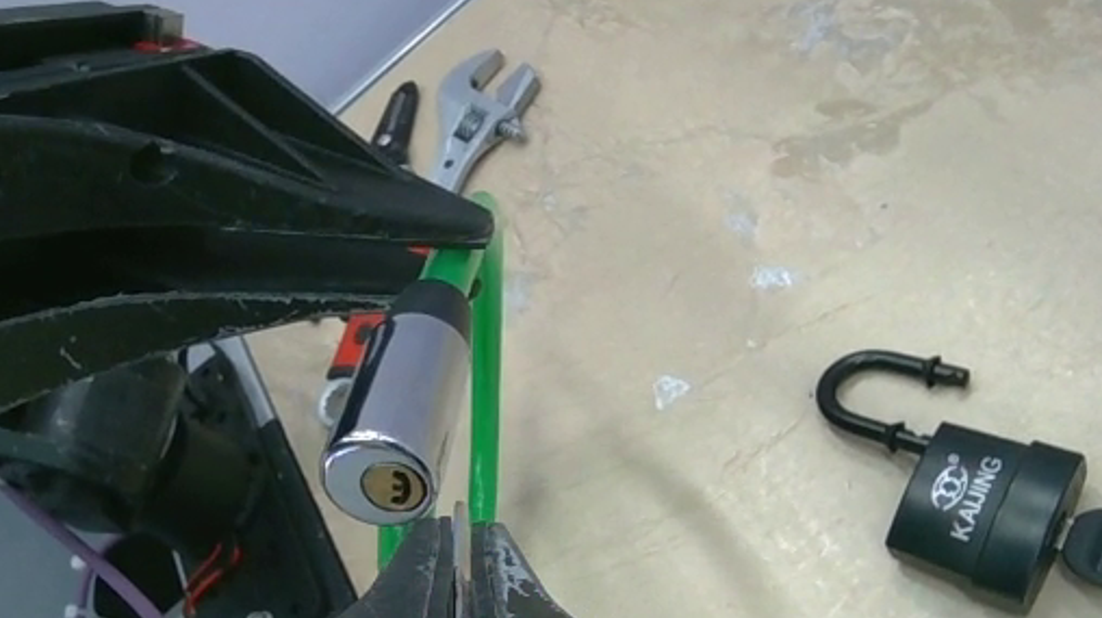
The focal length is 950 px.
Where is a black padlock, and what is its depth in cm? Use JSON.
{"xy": [992, 488], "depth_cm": 31.9}
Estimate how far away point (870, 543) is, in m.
0.357
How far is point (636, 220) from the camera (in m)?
0.483
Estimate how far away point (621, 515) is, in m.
0.413
